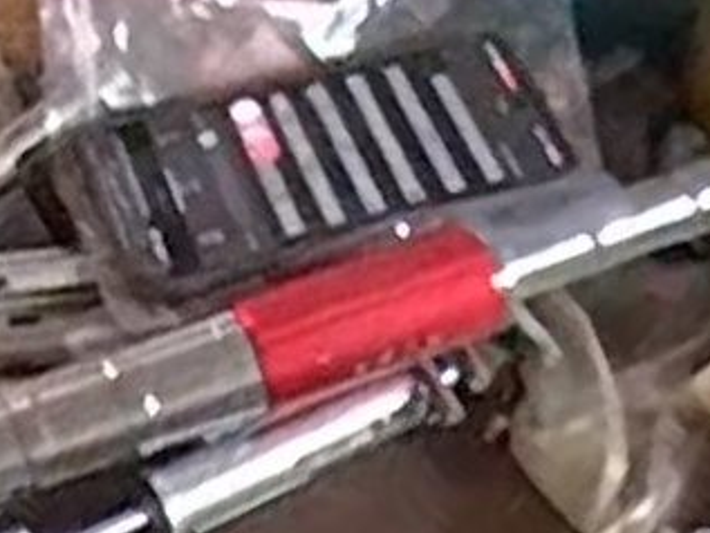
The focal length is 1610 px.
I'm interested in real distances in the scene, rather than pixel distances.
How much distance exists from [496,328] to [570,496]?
0.201 feet

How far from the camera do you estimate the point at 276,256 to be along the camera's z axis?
1.752 ft

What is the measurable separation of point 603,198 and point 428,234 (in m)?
0.07

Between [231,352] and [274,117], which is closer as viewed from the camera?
[231,352]

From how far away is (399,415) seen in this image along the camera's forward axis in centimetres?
54.5

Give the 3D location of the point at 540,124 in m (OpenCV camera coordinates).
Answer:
(0.065, -0.050, 0.571)

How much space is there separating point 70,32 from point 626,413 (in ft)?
0.76

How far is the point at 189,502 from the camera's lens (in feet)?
1.67

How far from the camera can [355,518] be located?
0.52 meters

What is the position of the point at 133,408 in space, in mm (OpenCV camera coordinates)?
(-69, 44, 497)

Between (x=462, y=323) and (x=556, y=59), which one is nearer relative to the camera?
(x=462, y=323)

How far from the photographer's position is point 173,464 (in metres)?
0.51

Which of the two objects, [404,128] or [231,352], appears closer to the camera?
[231,352]

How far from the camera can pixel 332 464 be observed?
536 mm

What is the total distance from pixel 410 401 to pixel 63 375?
0.12 metres

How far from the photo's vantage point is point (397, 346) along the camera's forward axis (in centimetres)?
52.0

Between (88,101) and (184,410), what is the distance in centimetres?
12.7

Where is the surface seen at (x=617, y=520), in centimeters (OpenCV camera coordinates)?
(8.2, 7.9, 50.6)

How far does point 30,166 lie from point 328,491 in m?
0.15

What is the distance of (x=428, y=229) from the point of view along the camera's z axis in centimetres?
53.5

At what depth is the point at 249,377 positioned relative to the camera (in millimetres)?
511
